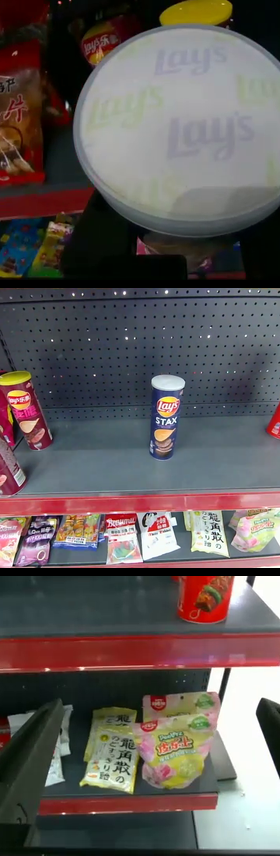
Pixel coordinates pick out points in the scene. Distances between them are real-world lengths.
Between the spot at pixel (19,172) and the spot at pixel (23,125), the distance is 8.2 cm.
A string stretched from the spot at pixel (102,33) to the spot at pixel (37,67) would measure 13.9 cm.
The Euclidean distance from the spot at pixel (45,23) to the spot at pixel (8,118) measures 20.6 cm.
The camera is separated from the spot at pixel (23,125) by 45.7 cm.
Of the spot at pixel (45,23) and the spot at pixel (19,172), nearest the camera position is the spot at pixel (19,172).
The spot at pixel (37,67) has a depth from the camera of 49.6 cm.
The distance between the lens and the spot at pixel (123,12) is 46.6 cm.
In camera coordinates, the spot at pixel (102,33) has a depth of 46.1 cm.
